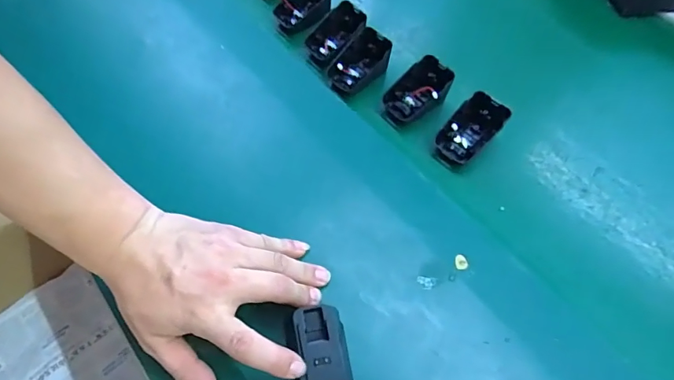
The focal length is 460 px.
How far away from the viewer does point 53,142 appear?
0.283 m

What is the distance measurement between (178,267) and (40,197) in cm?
9.8

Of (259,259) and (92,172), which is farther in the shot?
(259,259)

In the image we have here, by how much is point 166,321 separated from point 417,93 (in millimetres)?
334

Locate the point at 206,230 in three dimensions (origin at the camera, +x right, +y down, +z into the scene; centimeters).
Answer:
(-9.6, 3.0, 32.8)

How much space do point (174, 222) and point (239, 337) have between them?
0.325ft

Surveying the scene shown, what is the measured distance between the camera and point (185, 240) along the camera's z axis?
321mm

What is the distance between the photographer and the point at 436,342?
1.166ft

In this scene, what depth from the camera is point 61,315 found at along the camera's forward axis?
0.598 m

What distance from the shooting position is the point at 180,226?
32.8 cm

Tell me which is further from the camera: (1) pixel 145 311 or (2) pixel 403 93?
(2) pixel 403 93

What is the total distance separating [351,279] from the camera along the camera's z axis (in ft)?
1.266

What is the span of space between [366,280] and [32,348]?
49.8 cm

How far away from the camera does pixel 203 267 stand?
0.309 m

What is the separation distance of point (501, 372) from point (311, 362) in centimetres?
14.5

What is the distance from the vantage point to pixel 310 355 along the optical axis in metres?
0.320

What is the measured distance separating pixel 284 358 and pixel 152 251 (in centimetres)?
11.9

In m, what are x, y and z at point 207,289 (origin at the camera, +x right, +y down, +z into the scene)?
(-0.089, 0.068, 0.303)

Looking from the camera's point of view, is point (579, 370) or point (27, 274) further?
point (27, 274)

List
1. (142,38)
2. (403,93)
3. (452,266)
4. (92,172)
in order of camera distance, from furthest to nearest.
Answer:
(142,38) > (403,93) > (452,266) > (92,172)

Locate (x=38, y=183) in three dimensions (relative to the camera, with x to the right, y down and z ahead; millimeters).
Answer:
(-190, -4, 279)

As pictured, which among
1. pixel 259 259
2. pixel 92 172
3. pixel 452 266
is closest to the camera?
pixel 92 172

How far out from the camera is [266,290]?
32.5 centimetres
